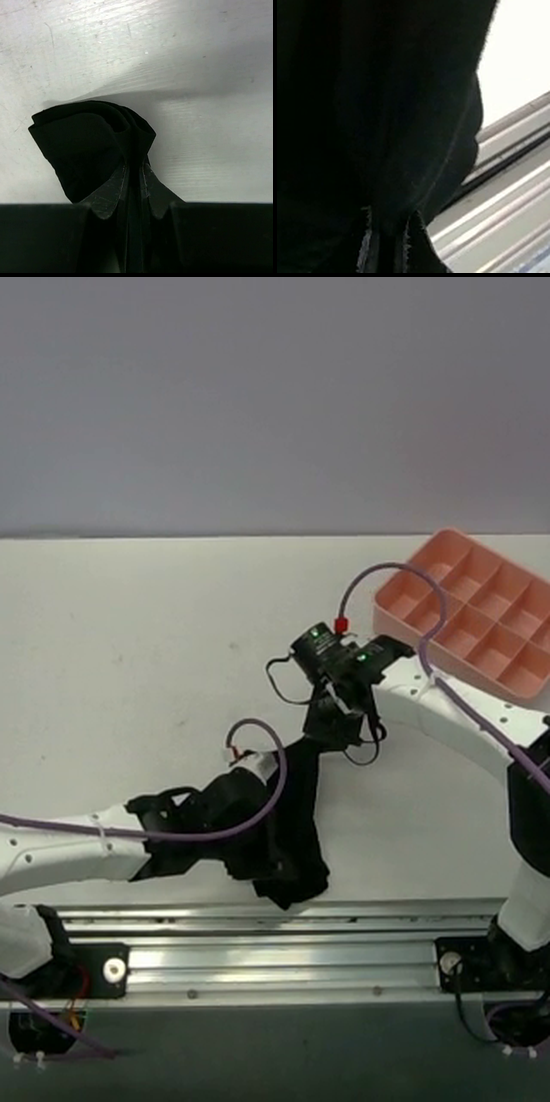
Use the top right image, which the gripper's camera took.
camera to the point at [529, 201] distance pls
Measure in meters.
About 0.272 meters

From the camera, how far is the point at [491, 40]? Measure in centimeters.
About 20.6 centimeters

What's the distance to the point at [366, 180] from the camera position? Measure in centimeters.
About 16.5 centimeters

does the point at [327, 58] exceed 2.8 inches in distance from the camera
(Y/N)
Y

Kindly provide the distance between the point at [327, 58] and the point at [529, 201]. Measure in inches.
About 5.8 inches

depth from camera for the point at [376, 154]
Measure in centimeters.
About 16.3 centimeters

